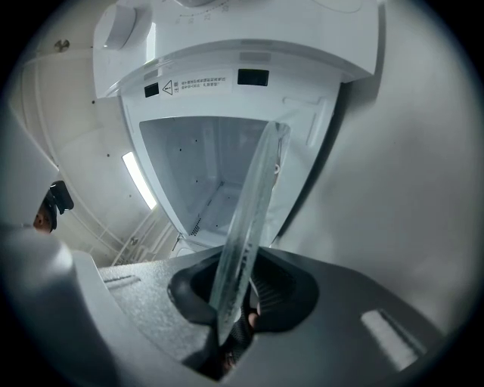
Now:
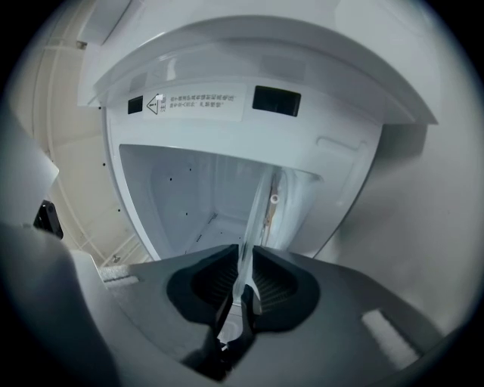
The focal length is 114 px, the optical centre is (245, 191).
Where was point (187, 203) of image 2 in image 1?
[196, 171]
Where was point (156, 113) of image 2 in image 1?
[171, 93]
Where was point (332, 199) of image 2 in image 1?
[303, 142]
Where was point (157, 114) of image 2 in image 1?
[172, 94]
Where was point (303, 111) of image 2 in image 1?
[272, 81]
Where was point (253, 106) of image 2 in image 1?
[238, 83]
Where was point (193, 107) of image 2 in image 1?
[199, 87]
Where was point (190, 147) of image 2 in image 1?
[199, 114]
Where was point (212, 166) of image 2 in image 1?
[215, 137]
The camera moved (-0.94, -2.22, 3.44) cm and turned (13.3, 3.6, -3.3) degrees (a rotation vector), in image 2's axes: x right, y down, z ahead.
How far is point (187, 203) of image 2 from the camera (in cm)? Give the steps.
Match in image 1: (196, 171)
Lens distortion: small
Corrected for the turn = (196, 171) rotated by (-13.3, -3.6, 3.3) degrees = (189, 194)
Parallax in y = 194 - 203 = -9 px, too small to triangulate
Depth by eye ≈ 25.4 cm
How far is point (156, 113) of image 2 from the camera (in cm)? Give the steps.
Match in image 1: (171, 93)
Lens distortion: too large to triangulate
Depth by eye ≈ 5.4 cm
